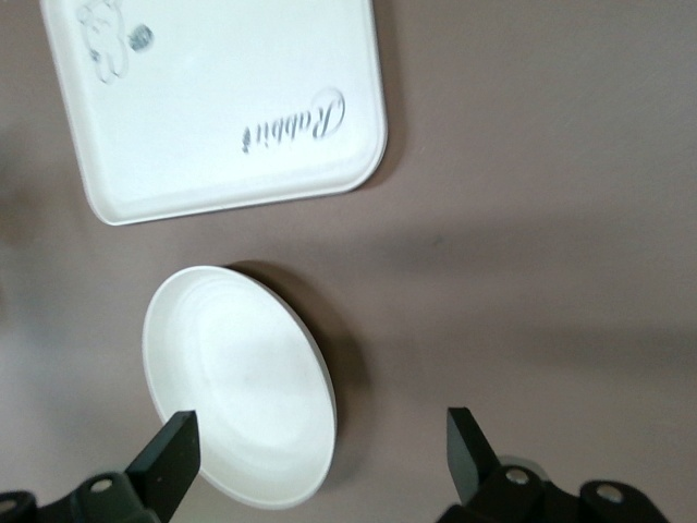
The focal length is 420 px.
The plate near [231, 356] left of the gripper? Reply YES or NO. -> YES
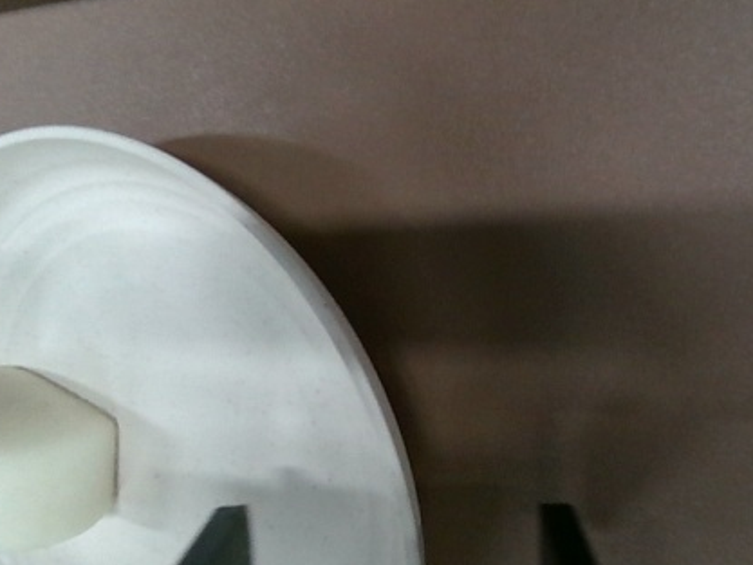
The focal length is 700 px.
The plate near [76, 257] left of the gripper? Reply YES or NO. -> YES
